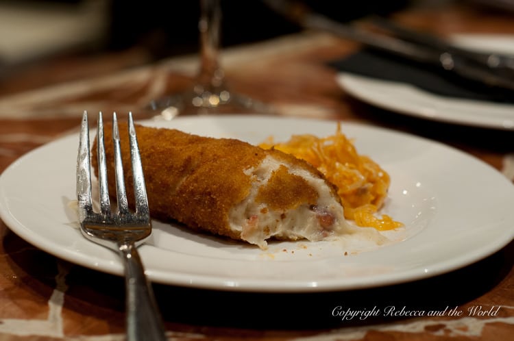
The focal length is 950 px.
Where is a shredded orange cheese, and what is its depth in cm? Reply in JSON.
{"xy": [345, 175], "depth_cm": 34.4}
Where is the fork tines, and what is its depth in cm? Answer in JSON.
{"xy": [103, 174], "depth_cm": 31.8}
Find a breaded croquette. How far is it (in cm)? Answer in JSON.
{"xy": [230, 187], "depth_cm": 30.7}
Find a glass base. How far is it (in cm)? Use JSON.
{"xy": [207, 105], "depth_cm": 50.3}
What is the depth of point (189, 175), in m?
0.322
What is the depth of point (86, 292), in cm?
28.0
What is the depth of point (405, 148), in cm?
38.4
